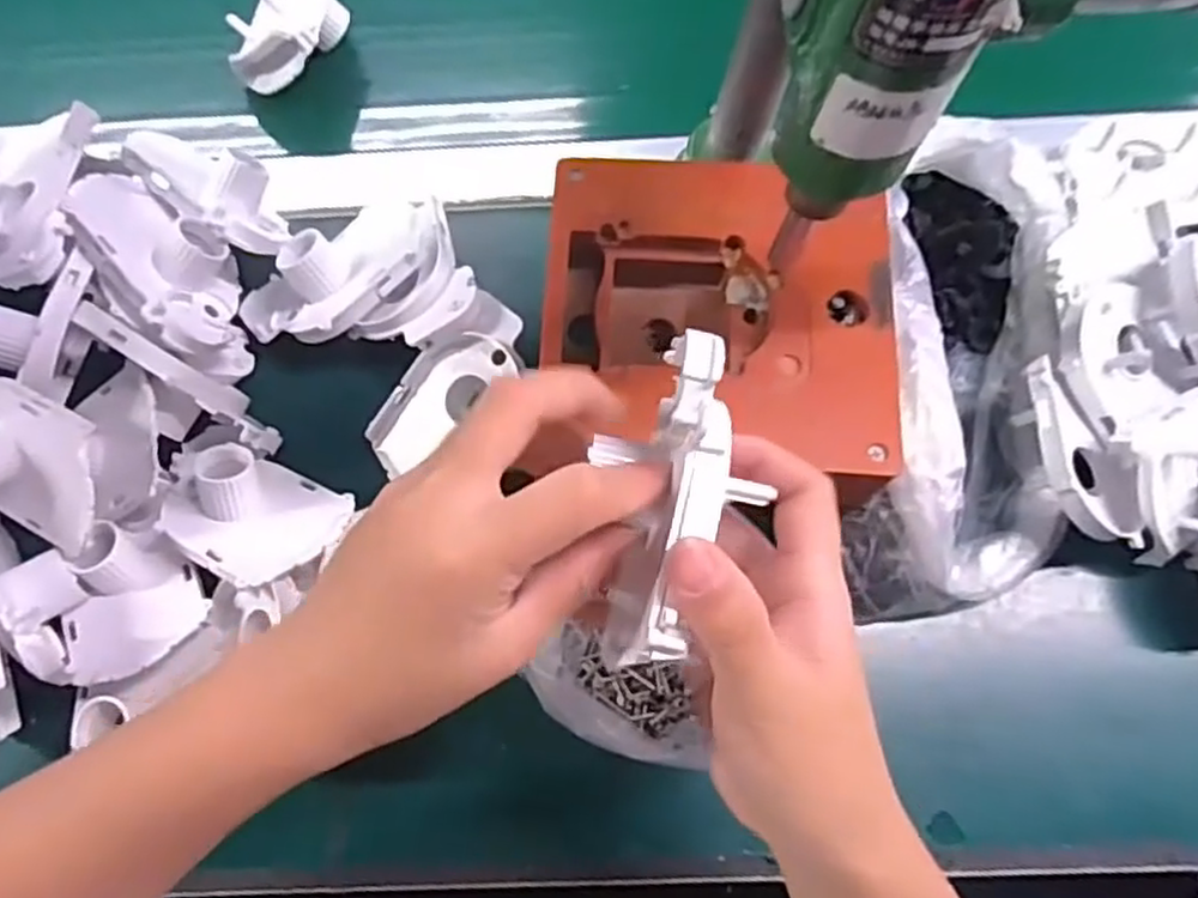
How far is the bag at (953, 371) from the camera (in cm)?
40.4
